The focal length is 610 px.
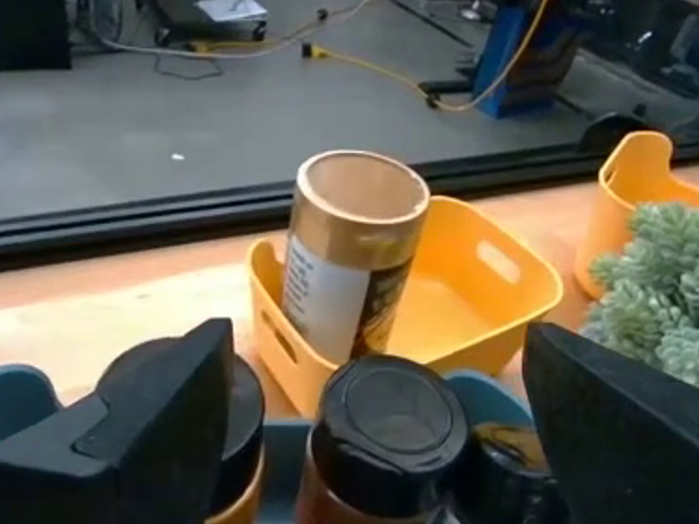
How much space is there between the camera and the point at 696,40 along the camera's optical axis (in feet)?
10.25

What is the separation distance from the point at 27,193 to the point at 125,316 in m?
1.75

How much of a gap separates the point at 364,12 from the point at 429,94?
1.29 metres

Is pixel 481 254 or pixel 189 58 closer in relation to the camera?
pixel 481 254

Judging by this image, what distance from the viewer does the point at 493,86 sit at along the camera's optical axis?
298.5cm

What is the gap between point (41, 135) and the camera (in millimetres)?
2110

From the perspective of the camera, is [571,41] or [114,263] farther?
[571,41]

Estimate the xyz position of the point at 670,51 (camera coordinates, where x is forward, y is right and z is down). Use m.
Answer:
(3.285, 1.700, -1.124)

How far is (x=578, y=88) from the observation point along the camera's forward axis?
11.337 feet

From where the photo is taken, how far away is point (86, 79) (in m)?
2.54

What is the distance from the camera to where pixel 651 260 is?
0.27 metres

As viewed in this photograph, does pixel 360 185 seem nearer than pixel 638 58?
Yes

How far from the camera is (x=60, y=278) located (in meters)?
0.34

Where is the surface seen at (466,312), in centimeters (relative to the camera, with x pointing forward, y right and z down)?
(38.2, 7.2, 3.1)

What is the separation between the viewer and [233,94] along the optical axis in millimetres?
2659

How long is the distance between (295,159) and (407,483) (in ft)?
7.15

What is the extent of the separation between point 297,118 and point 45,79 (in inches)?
42.89

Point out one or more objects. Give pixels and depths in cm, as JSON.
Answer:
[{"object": "dark-capped jar", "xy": [388, 416], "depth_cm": 17.7}, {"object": "tan jar", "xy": [349, 258], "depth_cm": 25.4}, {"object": "yellow tray", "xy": [491, 284], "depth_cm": 37.0}]
